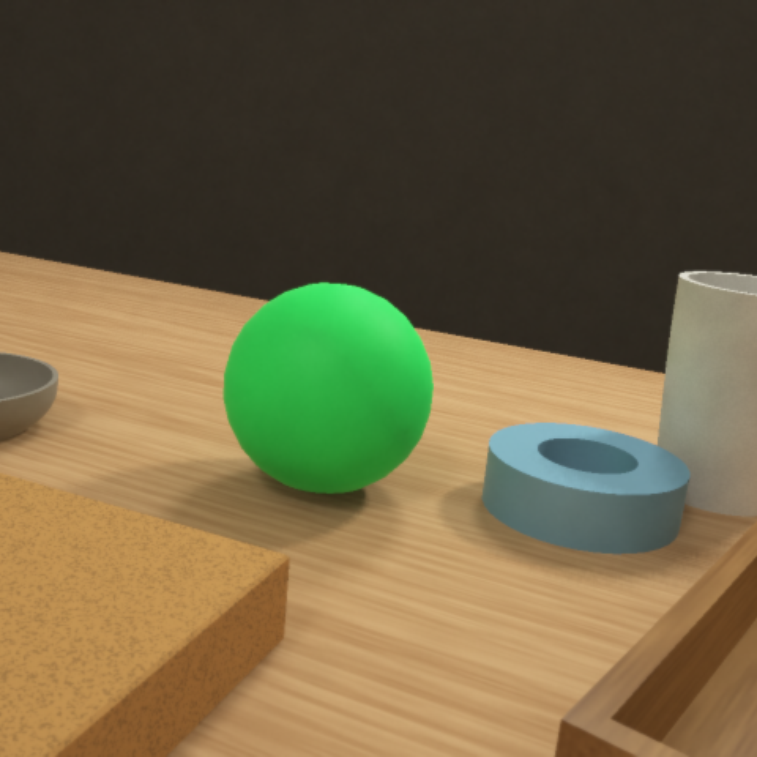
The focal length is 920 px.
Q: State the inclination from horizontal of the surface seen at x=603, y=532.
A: 90 degrees
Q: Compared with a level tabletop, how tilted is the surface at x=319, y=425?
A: 90 degrees
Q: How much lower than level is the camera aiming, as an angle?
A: 16 degrees
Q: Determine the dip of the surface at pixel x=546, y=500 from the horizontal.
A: 90 degrees
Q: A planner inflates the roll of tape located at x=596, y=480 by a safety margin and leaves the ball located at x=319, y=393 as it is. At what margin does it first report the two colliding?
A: 2.2 centimeters
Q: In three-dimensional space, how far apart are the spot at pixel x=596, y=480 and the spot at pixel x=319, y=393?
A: 8.8 centimeters
